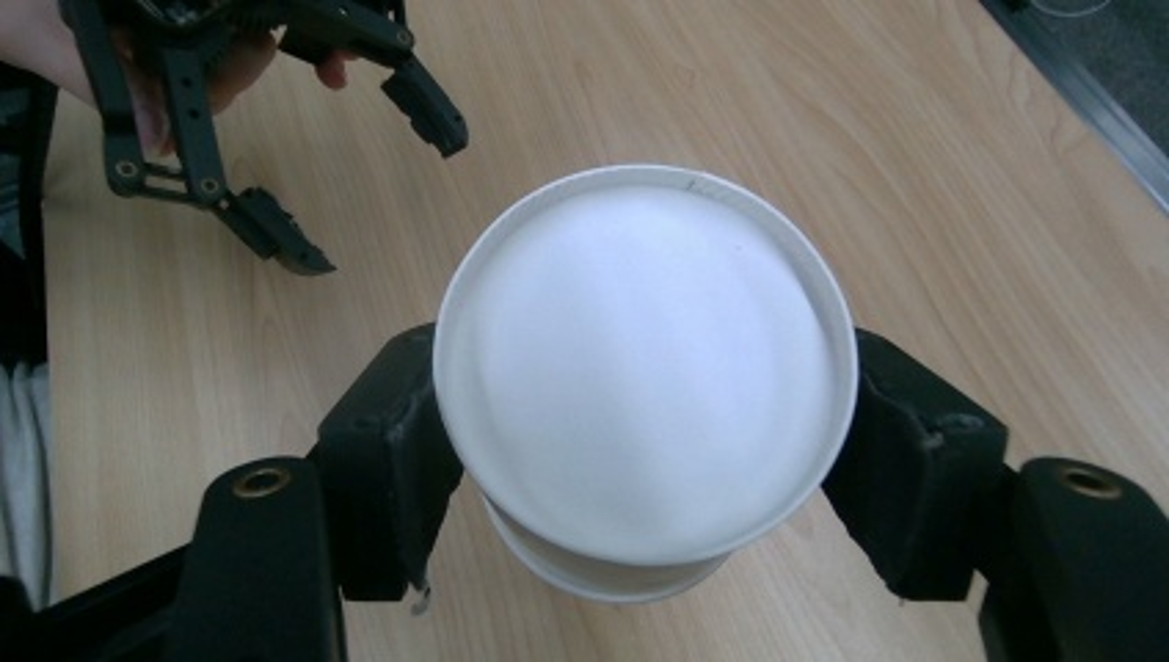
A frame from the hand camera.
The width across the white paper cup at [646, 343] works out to 5.3 centimetres.
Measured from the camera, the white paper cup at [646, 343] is 7.9 centimetres away.
